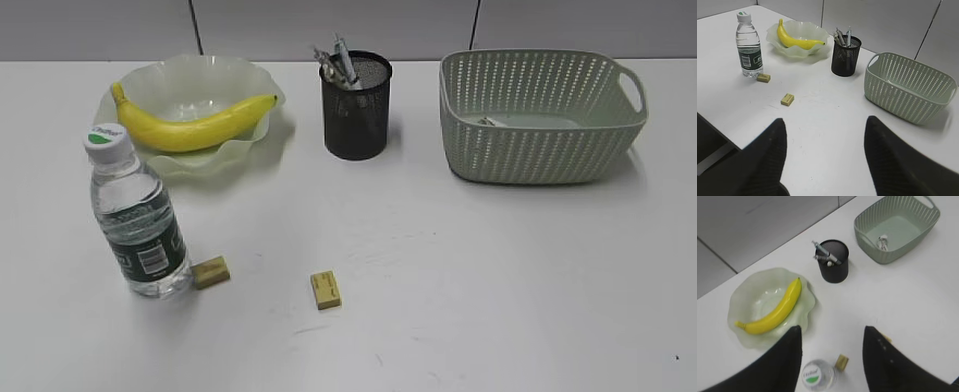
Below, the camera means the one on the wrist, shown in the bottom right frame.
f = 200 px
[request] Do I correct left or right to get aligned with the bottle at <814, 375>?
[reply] From what I can see, left.
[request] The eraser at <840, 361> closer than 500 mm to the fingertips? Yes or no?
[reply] yes
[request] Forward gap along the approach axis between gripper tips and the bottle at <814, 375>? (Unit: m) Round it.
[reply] Estimated 0.14 m.
